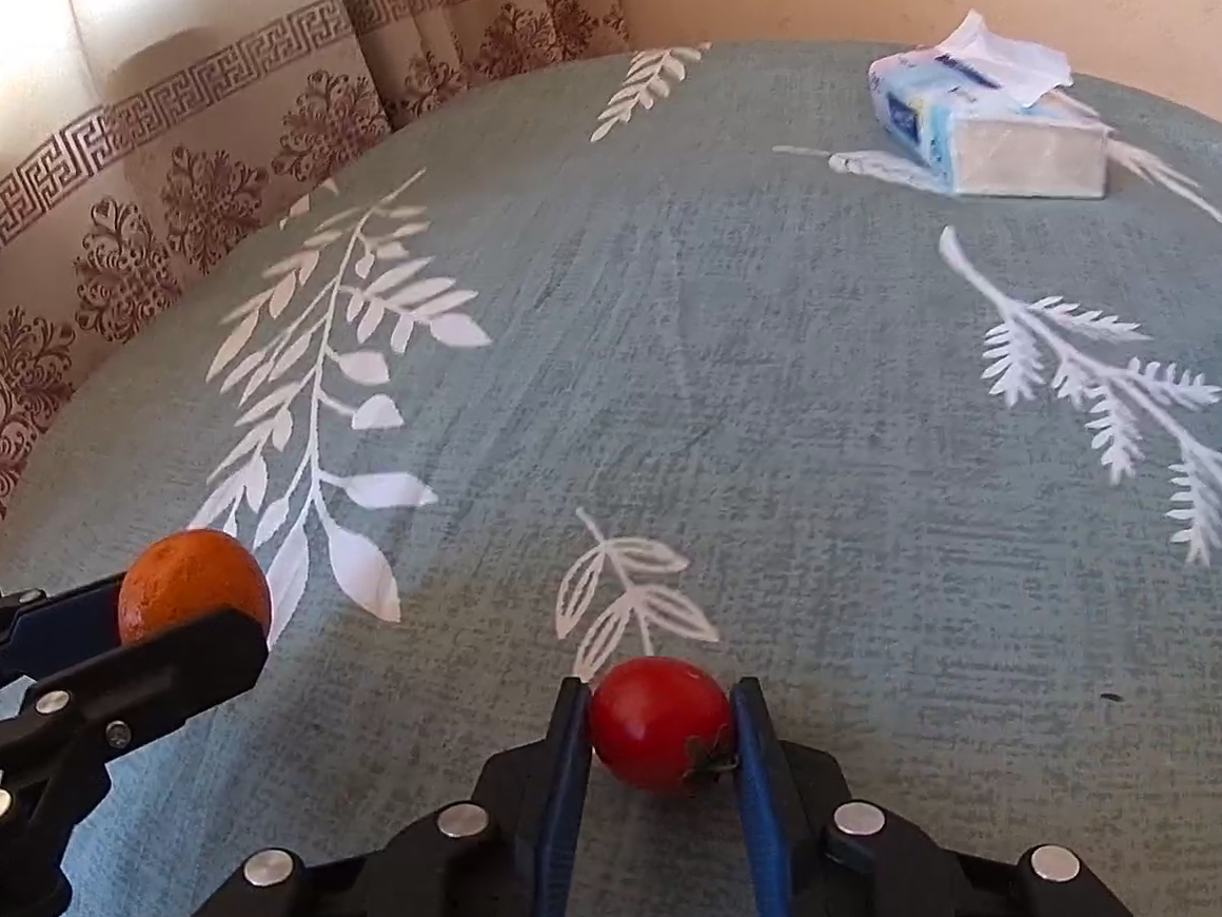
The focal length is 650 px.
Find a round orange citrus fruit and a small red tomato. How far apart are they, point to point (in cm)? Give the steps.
Round orange citrus fruit: at (184, 576), depth ≈ 10.8 cm
Small red tomato: at (658, 714), depth ≈ 11.0 cm
Difference in the image plane ≈ 10.0 cm
Depth difference = 11.0 - 10.8 = 0.2 cm
Distance = sqrt(difference in the image plane^2 + depth difference^2) = sqrt(10.0^2 + 0.2^2) = 10.0 cm
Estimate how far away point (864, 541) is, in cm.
15.4
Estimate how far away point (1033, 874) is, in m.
0.063
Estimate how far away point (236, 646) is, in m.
0.109
